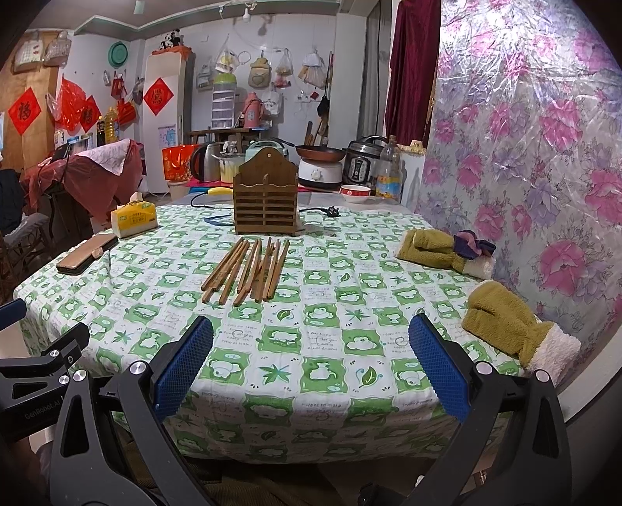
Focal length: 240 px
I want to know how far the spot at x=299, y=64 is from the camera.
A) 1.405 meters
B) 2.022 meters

B

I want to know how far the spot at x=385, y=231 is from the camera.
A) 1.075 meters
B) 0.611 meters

B

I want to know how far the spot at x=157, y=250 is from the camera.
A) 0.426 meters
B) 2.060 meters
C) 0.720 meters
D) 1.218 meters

A

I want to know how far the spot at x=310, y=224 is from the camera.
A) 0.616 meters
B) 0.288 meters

A

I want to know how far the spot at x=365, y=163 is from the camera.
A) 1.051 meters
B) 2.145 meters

A

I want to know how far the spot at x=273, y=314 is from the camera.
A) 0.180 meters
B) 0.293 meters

B

